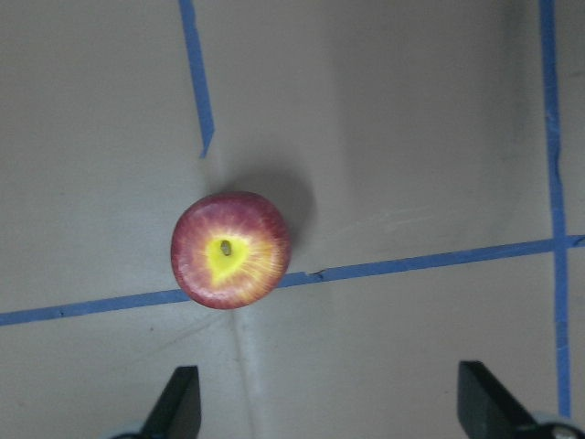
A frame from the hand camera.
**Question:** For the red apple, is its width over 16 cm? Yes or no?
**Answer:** no

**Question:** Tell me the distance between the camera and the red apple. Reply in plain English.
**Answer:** The red apple sits about 25.1 cm away.

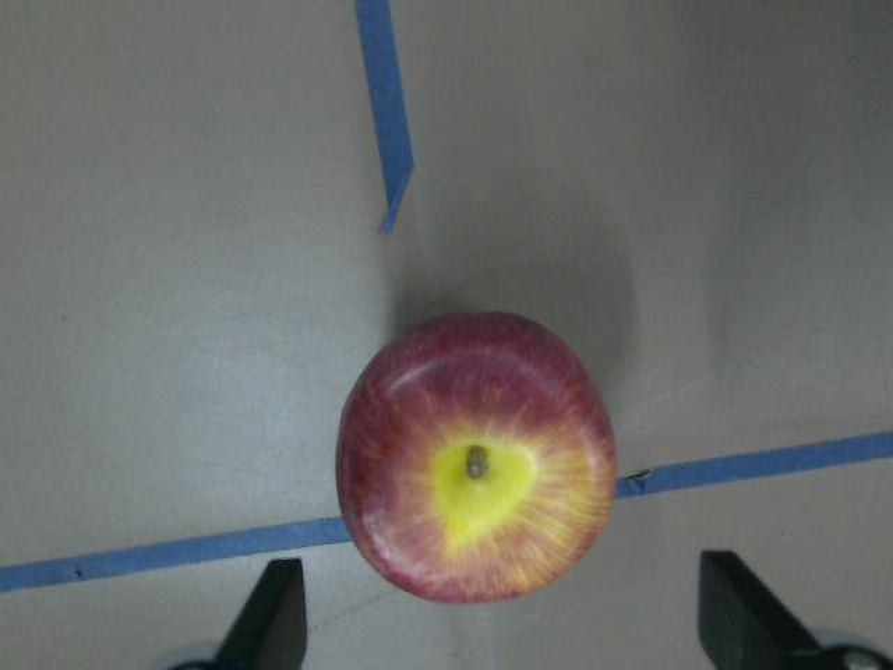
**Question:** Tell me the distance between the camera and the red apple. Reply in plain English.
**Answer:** The red apple sits about 15.4 cm away.

